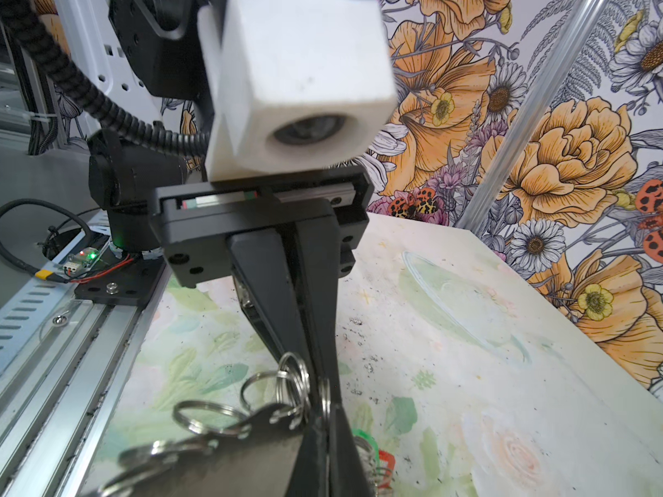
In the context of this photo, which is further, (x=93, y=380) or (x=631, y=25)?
(x=631, y=25)

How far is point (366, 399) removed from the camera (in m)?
0.287

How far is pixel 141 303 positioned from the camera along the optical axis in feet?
1.009

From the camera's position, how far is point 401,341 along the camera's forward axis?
371 mm

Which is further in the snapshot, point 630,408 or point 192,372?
point 630,408

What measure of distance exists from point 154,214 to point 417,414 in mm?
299

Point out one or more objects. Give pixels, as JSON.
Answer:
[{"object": "flat grey keyring", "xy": [239, 447]}]

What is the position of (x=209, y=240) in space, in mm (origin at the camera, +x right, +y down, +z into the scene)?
(-50, -3, 113)

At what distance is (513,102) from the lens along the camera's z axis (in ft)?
2.336

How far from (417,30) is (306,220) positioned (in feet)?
2.129

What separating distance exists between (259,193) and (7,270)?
367mm

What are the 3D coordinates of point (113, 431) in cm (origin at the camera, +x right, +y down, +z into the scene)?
(-17.0, 13.3, 20.7)

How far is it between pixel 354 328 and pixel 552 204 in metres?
0.586

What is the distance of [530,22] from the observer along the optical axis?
2.075 feet

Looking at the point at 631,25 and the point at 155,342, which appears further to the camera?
the point at 631,25

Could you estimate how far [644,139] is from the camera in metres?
0.518

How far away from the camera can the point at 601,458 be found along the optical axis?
30.6 cm

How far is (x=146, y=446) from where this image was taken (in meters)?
0.206
